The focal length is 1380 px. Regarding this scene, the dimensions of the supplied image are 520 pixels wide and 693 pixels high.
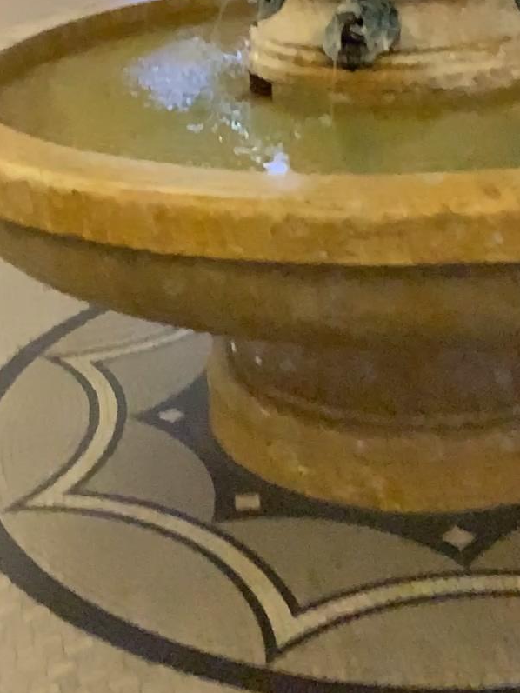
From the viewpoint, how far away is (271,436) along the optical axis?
8.94ft

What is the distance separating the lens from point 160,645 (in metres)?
2.31

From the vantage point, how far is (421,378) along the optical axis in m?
2.68

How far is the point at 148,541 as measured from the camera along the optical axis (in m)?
2.60

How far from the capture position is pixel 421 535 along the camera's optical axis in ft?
8.43

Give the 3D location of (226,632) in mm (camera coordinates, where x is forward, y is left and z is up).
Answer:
(2337, 57, -463)

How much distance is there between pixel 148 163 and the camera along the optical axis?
208 centimetres

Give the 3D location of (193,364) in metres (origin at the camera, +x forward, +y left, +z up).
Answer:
(3.20, 0.15, -0.04)

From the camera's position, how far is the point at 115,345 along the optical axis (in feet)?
10.6

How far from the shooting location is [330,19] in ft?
8.27

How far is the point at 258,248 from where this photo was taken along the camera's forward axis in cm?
191
